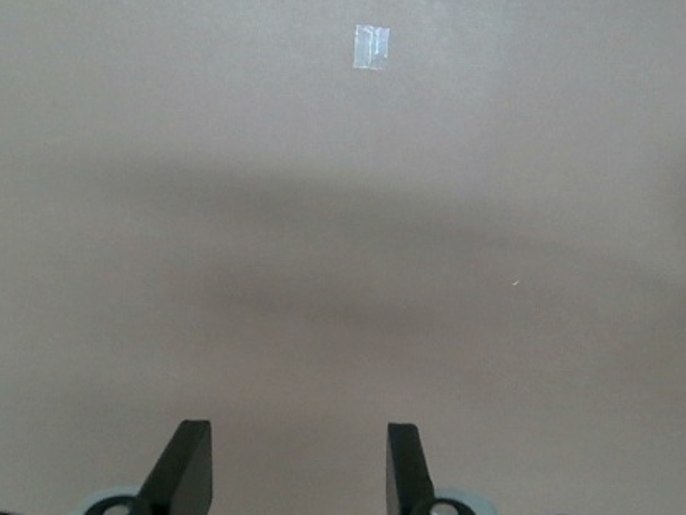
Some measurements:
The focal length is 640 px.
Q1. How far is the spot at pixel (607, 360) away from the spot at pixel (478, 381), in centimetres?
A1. 10.3cm.

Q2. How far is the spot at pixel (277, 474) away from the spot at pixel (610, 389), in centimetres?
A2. 27.8cm.

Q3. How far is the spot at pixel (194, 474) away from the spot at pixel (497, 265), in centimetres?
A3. 37.5cm.

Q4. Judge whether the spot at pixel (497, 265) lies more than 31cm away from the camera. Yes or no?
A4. Yes.

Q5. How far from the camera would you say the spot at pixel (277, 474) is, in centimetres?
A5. 54.0cm.

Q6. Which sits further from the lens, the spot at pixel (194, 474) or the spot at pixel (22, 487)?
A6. The spot at pixel (22, 487).

